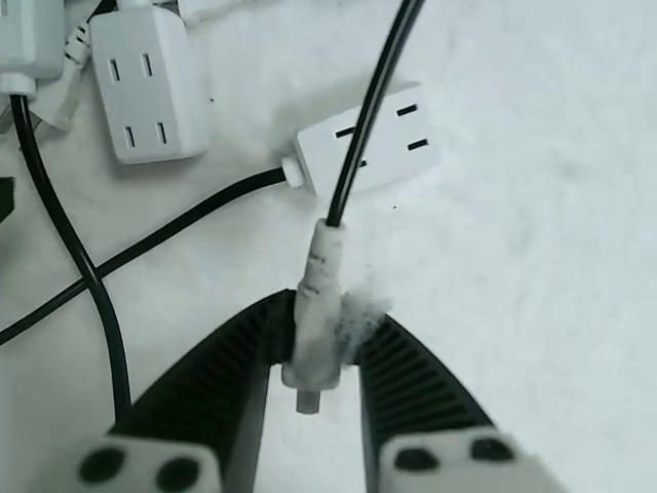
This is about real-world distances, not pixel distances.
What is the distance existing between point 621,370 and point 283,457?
143 millimetres

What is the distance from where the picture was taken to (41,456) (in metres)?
0.200

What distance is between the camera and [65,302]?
0.600ft

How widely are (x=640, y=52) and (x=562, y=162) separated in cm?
4.7

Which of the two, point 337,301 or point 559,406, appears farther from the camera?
point 559,406

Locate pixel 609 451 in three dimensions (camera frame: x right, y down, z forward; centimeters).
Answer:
(11.3, 8.5, 19.3)

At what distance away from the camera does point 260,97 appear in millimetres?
174

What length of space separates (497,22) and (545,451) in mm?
171

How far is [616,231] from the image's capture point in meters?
0.179

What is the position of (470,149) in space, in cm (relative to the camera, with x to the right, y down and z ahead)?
(5.0, -3.7, 17.5)

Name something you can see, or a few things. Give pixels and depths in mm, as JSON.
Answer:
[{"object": "white plug", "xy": [319, 278], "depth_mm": 113}]

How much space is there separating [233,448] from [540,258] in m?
0.143

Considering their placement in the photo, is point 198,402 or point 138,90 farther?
point 138,90

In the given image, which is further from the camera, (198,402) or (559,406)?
(559,406)

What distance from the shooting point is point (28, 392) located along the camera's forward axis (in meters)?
0.195

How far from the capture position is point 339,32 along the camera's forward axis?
17.0cm

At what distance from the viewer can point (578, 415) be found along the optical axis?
19.1cm

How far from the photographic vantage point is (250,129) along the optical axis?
6.95 inches
